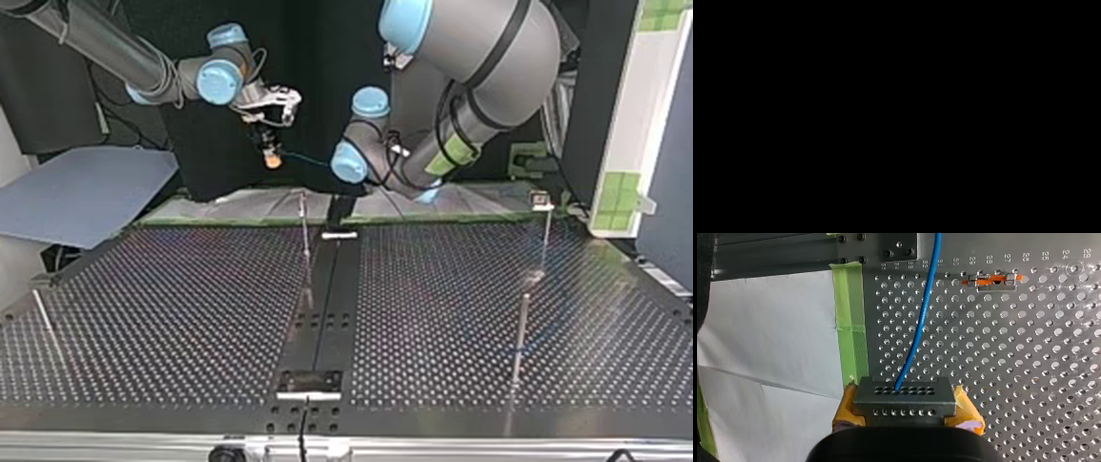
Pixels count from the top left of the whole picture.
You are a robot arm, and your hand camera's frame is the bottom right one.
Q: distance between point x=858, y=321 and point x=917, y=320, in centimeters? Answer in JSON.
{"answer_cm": 9}
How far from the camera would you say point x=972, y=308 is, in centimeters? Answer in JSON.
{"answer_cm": 36}
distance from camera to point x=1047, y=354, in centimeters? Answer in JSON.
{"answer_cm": 35}
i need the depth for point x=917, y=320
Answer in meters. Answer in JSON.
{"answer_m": 0.40}
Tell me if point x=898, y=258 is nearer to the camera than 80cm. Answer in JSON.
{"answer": true}
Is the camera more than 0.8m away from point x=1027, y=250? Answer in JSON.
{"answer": false}
